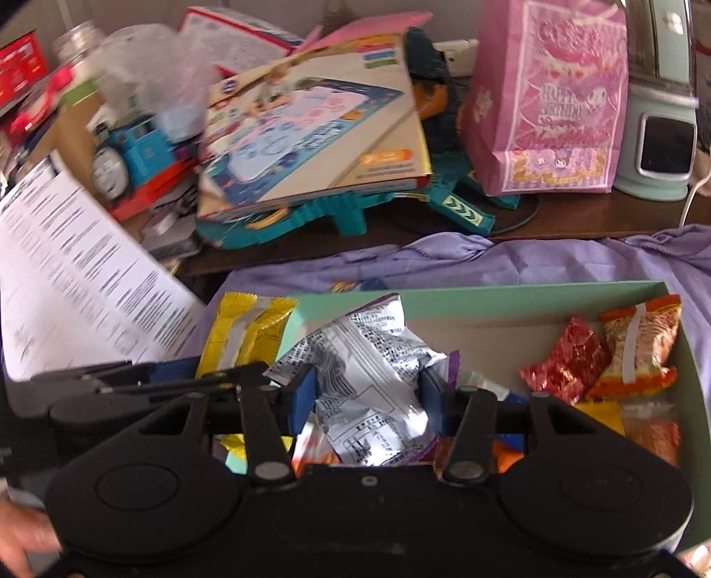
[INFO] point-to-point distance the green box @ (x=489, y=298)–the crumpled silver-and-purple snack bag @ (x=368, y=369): 180 millimeters
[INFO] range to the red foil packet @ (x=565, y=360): 243 millimeters
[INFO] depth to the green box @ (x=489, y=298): 280 millimeters
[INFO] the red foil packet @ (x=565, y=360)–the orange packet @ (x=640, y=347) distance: 71 millimeters
